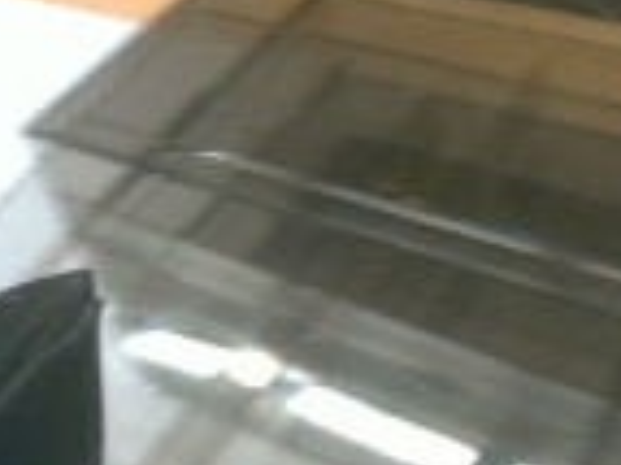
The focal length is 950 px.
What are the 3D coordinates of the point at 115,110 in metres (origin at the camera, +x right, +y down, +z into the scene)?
(-0.050, -0.031, 0.245)

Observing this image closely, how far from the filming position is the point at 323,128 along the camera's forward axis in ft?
1.02

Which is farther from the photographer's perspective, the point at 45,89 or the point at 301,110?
the point at 45,89

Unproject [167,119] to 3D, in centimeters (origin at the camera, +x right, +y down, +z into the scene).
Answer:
(-3.9, -3.1, 26.3)

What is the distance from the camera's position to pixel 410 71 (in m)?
0.32

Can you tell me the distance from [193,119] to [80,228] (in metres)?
0.05

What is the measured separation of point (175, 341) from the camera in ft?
0.89

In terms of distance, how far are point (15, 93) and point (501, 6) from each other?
0.802 ft

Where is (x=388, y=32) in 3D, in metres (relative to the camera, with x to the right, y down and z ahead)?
(0.026, -0.066, 0.316)

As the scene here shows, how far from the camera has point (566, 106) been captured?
295 millimetres

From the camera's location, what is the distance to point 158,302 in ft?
0.85

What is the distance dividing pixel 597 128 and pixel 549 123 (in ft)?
0.05

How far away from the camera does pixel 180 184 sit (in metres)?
0.22

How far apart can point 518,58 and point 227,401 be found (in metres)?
0.14

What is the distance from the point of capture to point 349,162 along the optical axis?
297mm

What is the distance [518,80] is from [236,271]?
12.1 centimetres

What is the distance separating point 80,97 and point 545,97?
0.473 feet

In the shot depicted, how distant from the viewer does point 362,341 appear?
0.23 meters

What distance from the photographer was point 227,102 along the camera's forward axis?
285 mm
